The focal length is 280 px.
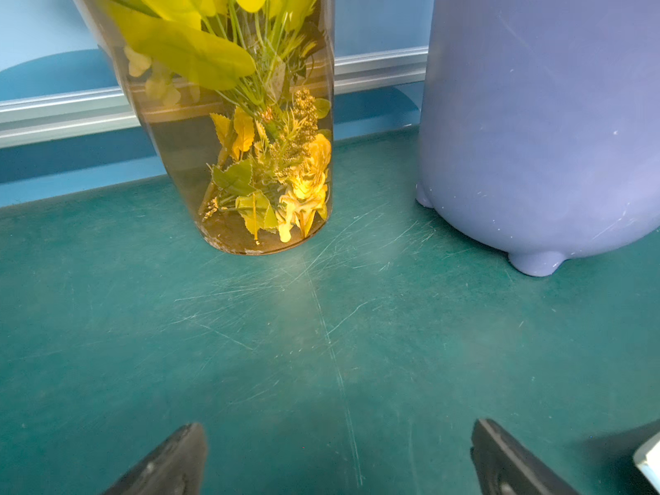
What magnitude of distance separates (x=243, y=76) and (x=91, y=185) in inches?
10.18

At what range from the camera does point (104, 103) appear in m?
0.274

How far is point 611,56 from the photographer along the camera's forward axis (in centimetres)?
11.5

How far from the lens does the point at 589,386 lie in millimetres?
151

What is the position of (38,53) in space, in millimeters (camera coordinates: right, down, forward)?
(-274, -172, 277)

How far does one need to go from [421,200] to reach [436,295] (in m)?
0.096

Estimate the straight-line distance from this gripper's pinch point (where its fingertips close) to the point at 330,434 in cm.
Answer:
6.4

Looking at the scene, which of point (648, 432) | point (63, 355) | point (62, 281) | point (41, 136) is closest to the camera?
point (648, 432)

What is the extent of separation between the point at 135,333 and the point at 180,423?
2.84 inches

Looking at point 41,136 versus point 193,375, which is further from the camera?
point 41,136

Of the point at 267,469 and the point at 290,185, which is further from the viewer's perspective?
the point at 290,185

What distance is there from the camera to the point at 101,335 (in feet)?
0.628

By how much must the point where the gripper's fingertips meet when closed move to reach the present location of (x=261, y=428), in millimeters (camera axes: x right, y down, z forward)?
(-40, 38, 55)

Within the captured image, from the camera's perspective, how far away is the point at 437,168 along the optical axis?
0.208 meters

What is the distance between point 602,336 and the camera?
0.559 feet

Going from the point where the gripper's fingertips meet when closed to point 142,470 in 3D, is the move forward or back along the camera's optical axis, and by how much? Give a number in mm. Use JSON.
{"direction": "back", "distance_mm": 26}

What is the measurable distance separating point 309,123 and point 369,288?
0.115 m

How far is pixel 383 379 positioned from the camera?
0.529ft

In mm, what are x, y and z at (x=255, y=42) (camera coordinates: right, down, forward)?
(-36, -95, 141)

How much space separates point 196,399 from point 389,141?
31.6 centimetres

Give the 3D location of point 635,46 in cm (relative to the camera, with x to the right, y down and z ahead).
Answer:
(12.4, -7.6, 11.0)

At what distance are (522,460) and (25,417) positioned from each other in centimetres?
24.2

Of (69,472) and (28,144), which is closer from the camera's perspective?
(69,472)

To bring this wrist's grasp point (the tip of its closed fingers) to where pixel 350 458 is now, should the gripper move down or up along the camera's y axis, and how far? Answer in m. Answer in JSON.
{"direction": "down", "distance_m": 0.047}

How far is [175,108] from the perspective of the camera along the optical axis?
0.518 feet

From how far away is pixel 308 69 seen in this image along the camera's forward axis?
16.6cm

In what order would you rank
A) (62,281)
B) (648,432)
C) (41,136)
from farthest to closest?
(41,136)
(62,281)
(648,432)
